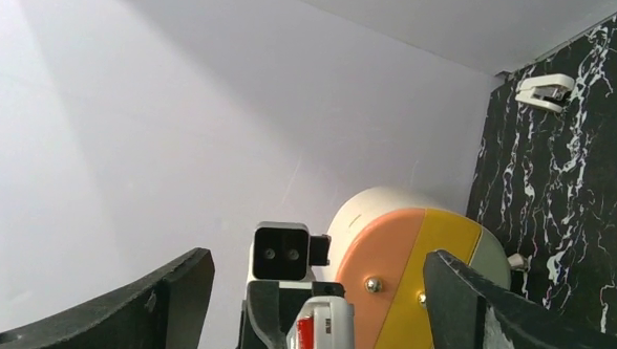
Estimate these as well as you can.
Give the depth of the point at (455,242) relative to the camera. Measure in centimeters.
The depth is 56.5 cm.
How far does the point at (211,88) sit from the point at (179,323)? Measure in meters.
I get 0.712 m.
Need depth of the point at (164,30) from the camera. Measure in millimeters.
Depth: 796 mm.
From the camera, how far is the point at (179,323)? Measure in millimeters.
The camera is 119 mm from the point at (179,323).
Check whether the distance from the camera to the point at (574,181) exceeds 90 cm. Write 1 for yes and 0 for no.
0
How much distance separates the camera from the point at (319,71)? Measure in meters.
Around 0.834 m.
